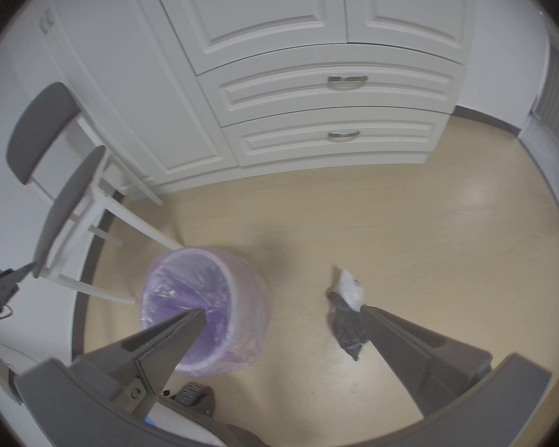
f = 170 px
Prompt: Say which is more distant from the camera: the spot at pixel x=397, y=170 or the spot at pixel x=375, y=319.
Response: the spot at pixel x=397, y=170

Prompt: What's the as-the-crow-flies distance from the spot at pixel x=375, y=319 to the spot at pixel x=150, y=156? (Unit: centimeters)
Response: approx. 84 cm

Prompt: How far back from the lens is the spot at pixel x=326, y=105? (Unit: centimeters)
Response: approx. 42 cm

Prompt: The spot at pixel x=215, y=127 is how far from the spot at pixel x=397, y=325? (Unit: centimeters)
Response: approx. 62 cm

